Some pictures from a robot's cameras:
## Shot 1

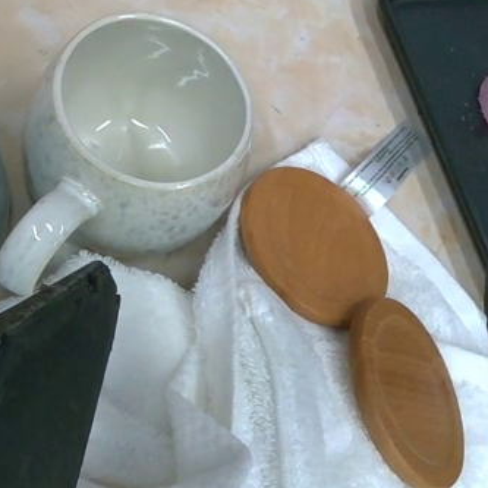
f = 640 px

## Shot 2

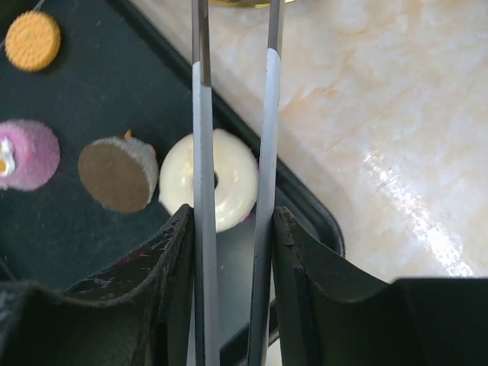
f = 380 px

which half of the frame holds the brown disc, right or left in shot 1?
right

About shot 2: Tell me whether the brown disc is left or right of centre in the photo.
left

